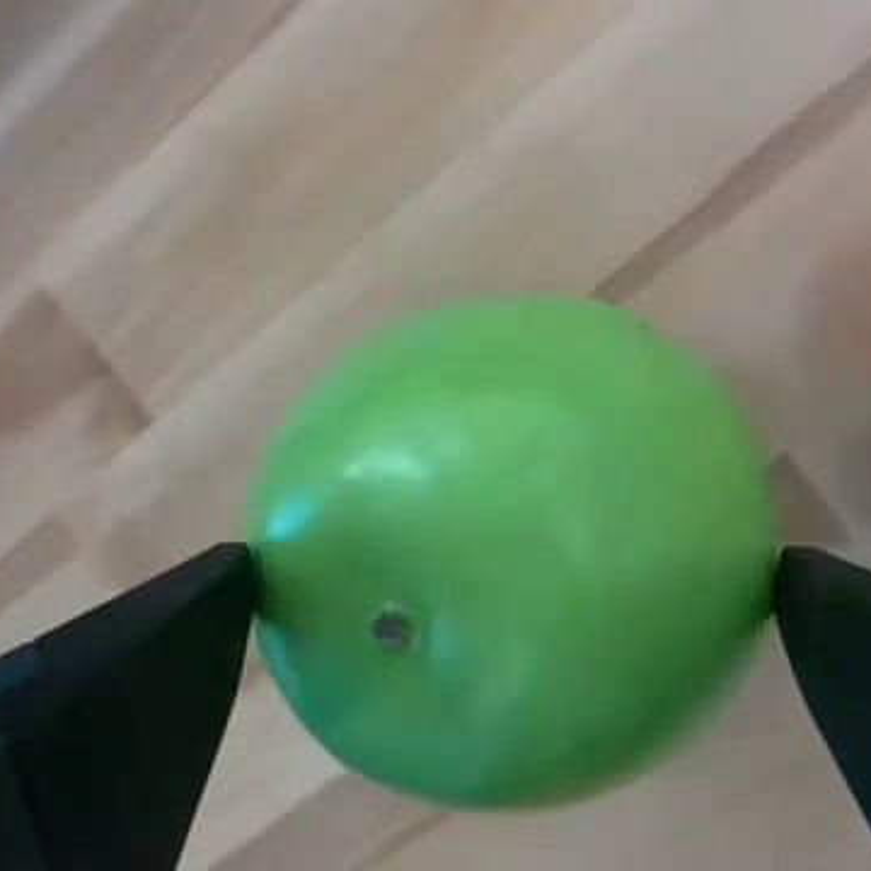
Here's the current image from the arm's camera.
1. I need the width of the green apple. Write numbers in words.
seven centimetres
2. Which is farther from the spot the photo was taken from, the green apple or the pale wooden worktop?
the pale wooden worktop
